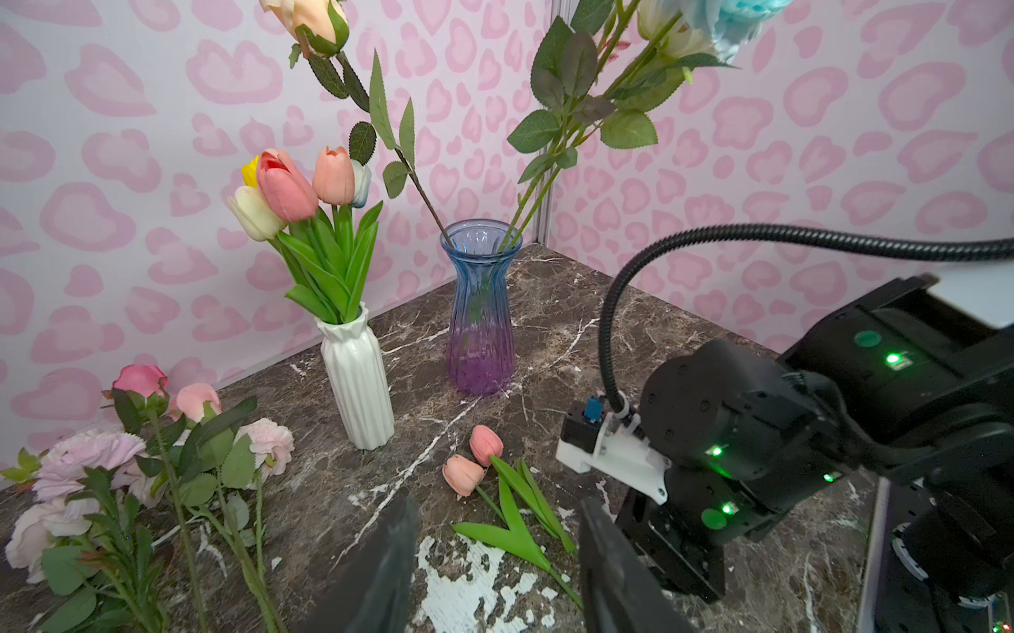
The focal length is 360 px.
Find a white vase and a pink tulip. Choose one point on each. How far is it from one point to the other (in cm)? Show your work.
White vase: pixel (350, 348), depth ≈ 36.7 cm
Pink tulip: pixel (287, 190), depth ≈ 24.8 cm
Gap across the image ≈ 11.4 cm
Depth gap = 36.7 - 24.8 = 11.9 cm
Total distance = sqrt(gap across the image^2 + depth gap^2) = sqrt(11.4^2 + 11.9^2) = 16.5 cm
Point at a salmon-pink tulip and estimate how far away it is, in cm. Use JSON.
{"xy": [332, 174], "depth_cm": 29.1}
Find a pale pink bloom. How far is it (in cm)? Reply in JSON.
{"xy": [96, 449], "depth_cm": 32.7}
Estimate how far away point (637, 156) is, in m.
0.741
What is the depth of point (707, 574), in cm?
24.6
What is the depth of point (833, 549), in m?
0.377
